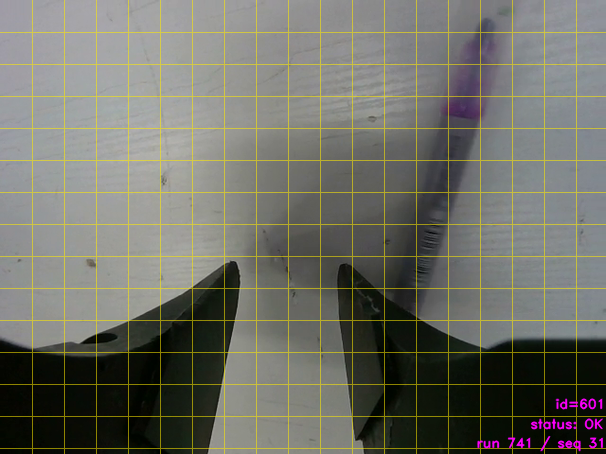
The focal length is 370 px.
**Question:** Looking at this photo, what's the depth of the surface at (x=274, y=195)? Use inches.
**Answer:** 5.7

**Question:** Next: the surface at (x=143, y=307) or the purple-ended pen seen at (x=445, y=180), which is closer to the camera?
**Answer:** purple-ended pen seen at (x=445, y=180)

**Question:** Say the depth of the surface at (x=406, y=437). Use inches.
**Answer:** 2.6

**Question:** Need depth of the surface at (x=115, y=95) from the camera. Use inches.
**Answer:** 5.9

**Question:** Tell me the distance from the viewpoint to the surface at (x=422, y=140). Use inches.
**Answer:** 4.8

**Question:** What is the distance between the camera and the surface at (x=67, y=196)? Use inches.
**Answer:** 7.1

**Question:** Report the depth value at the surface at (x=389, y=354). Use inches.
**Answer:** 2.7

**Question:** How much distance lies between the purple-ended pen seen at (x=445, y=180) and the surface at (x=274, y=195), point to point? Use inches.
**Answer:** 2.5

